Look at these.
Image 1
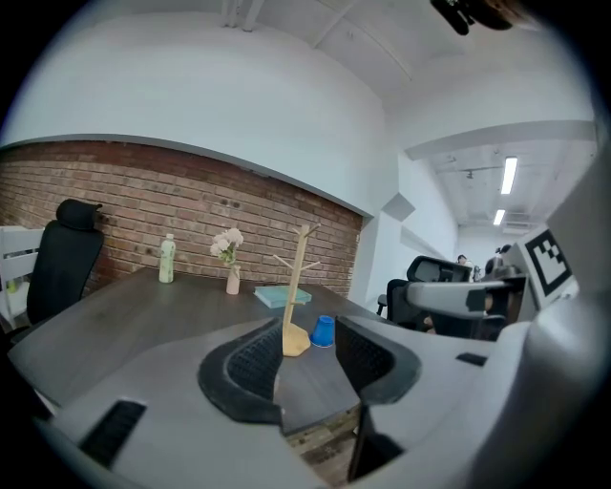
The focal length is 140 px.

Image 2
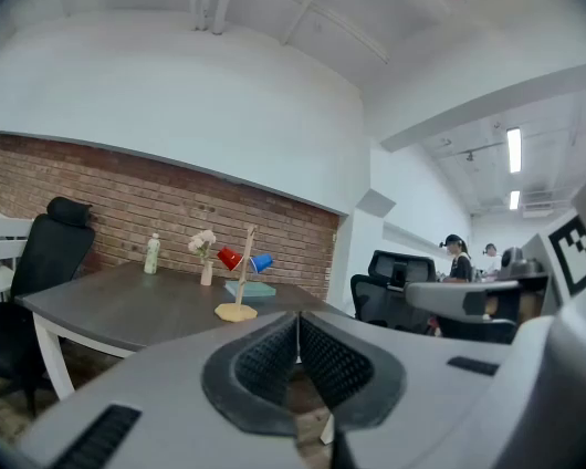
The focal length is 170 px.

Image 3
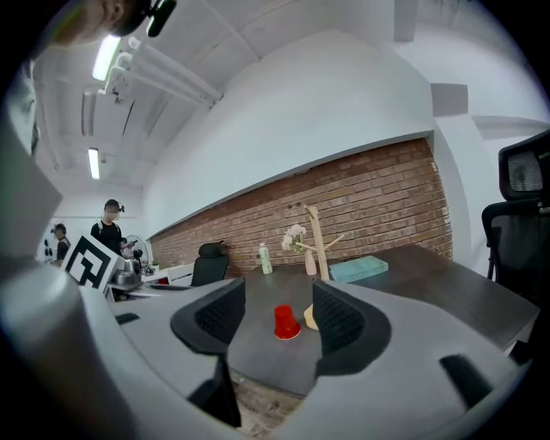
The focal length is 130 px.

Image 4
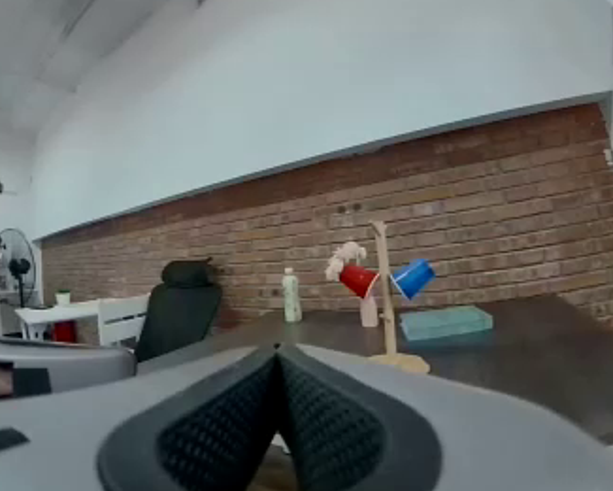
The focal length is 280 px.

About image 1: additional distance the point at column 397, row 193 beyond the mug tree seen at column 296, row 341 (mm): 653
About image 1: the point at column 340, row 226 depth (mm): 1183
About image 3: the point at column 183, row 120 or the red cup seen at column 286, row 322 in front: red cup seen at column 286, row 322
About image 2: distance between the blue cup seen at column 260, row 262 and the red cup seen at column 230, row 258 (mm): 109
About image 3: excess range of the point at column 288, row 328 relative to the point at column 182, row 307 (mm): 232
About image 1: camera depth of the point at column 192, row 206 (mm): 673
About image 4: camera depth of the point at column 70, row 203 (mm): 2360
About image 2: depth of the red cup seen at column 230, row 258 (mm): 563
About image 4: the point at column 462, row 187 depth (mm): 1030
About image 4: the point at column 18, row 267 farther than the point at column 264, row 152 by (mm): 791
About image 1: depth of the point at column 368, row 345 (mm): 73
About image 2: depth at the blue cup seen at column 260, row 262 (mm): 603
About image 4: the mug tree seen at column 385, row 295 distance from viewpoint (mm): 622
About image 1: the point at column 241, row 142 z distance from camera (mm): 646
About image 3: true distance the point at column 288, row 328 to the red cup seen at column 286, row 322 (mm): 19
